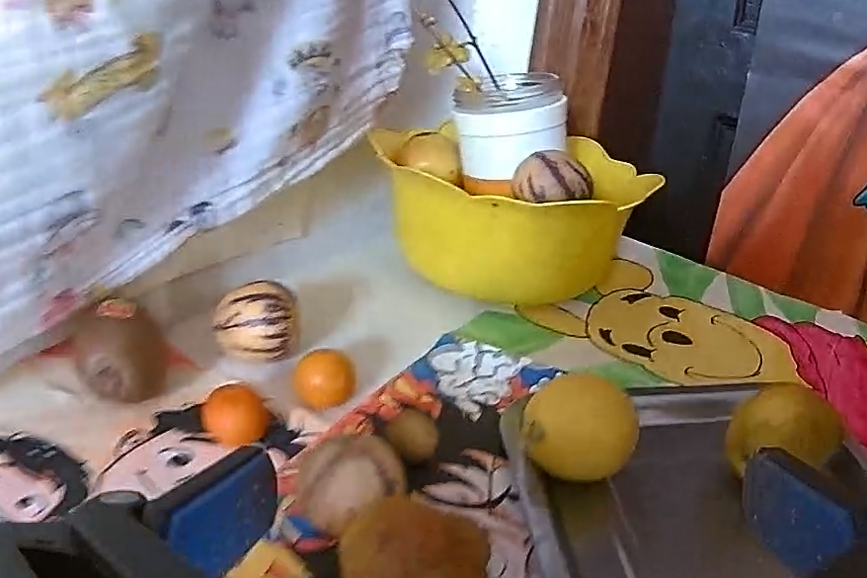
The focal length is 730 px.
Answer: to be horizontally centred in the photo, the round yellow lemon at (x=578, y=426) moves left.
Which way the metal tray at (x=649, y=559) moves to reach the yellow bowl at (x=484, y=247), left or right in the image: left.
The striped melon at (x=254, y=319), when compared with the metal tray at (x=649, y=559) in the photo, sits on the left.
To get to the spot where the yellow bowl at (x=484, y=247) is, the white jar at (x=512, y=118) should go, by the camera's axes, 0.7 inches left, 3.4 inches down and 0.2 inches forward.
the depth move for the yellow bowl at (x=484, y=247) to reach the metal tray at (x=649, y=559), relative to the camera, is closer
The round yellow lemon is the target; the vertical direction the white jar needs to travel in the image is down.
